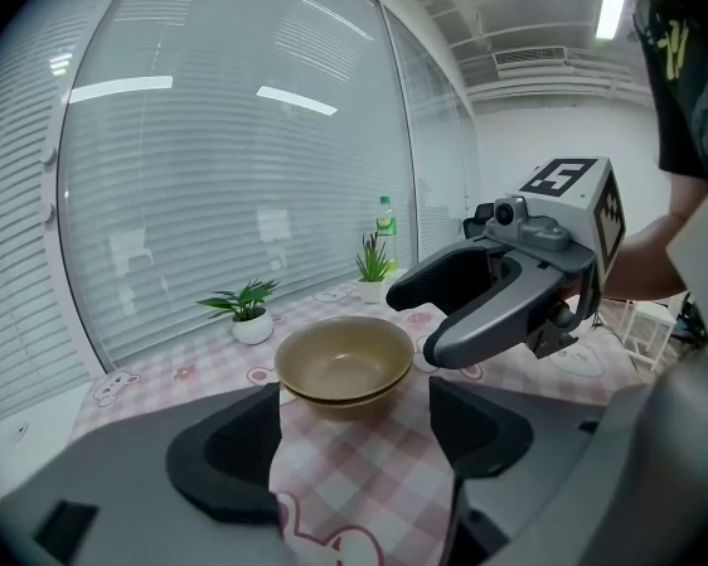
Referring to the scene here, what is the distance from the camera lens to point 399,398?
160 millimetres

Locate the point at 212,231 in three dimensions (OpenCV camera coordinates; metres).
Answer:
(-0.278, -0.102, 0.316)

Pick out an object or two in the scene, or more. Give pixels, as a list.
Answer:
- blinded window (238,175)

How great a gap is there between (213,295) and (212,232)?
12.6cm

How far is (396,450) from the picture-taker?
11.2 centimetres

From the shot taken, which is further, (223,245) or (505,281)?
(223,245)

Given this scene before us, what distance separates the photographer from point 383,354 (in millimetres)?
152

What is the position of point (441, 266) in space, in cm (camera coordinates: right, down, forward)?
(7.8, -1.5, 16.1)

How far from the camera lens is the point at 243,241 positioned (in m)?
0.37

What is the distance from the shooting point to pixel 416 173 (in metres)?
0.80

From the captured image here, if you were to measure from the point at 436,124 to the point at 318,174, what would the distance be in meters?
1.10

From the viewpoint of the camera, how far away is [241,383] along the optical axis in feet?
0.61

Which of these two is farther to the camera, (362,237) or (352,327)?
(362,237)

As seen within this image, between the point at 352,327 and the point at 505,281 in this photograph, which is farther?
the point at 352,327

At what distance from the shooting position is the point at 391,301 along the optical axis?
16.7 centimetres

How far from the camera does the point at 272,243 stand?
417mm

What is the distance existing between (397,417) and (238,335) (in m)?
0.23

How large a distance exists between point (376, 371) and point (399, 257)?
721 millimetres
